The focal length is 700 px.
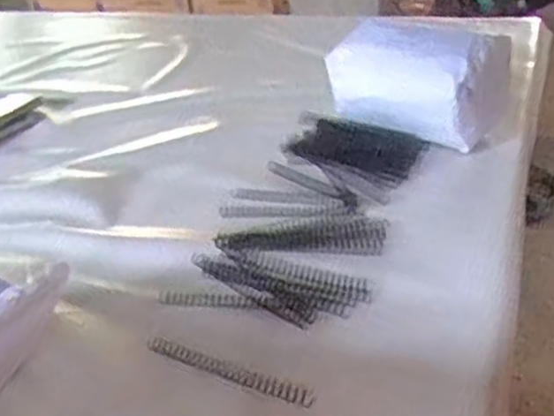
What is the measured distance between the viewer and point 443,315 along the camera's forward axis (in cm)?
57.2

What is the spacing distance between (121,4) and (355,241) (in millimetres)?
1759

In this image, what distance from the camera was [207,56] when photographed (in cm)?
122.4

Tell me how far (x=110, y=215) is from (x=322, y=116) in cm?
28.0

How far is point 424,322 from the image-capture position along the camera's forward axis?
56.8cm

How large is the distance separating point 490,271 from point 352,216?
5.73 inches

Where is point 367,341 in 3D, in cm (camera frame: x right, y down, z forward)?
(7.1, 10.5, 54.9)

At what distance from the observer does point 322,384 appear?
0.514m

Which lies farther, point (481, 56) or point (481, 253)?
point (481, 56)

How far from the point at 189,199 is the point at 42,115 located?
0.348 meters

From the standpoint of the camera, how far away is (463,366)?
0.537 meters

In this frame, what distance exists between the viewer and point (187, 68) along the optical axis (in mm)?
1244

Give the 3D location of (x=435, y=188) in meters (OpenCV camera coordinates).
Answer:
(0.165, -0.020, 0.720)

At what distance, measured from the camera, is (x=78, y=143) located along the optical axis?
101.6 cm

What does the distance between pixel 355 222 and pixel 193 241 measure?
0.522 feet

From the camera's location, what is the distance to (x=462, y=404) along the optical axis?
1.677 ft

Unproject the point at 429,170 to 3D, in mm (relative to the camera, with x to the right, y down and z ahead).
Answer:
(166, -41, 750)

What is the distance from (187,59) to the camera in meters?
1.251

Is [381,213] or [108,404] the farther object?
[381,213]

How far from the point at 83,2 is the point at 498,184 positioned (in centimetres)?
191.9

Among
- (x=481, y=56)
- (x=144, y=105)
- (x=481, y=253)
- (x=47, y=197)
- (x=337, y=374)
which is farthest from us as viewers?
(x=144, y=105)

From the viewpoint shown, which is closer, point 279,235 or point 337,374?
point 337,374

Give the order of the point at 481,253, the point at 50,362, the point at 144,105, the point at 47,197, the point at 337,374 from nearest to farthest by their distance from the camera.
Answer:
the point at 337,374
the point at 50,362
the point at 481,253
the point at 47,197
the point at 144,105
